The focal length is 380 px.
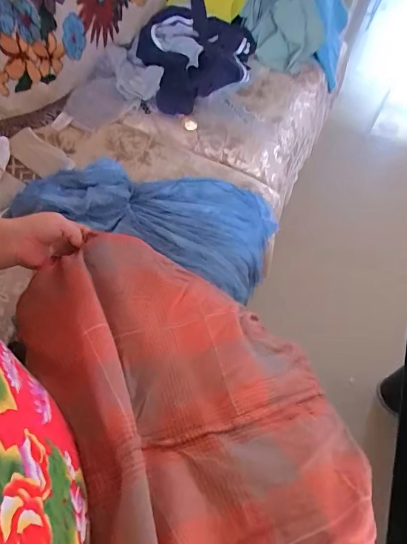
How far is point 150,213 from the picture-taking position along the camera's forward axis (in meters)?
0.739

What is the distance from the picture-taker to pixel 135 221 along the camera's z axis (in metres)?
0.714

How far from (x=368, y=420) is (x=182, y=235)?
820 mm

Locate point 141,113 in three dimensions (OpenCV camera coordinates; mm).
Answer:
(-167, -424, 1007)

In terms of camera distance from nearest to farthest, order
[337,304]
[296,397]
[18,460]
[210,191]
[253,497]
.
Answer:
1. [18,460]
2. [253,497]
3. [296,397]
4. [210,191]
5. [337,304]

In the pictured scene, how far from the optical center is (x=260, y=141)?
101.0 cm

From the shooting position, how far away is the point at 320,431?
0.445 meters

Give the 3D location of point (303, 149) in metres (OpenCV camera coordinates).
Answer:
(0.310, -0.380, 1.193)

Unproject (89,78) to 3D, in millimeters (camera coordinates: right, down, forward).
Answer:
(-320, -540, 1044)

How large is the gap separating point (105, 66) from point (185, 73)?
0.215m

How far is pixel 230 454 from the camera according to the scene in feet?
1.309

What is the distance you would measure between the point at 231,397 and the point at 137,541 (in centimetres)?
19.3

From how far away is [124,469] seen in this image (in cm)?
31.7

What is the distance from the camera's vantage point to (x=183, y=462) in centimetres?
38.6

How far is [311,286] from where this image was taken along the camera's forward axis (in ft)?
7.195

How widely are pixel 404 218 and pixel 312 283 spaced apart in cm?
60.7

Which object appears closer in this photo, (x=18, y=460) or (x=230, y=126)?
(x=18, y=460)

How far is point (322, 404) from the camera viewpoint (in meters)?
0.487

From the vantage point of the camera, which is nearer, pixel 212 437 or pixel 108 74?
pixel 212 437

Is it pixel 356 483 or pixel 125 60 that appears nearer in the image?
pixel 356 483

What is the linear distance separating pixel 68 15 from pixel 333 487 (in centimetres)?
109.4

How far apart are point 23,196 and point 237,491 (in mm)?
575

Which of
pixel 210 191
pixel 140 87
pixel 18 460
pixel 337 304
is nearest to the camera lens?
pixel 18 460
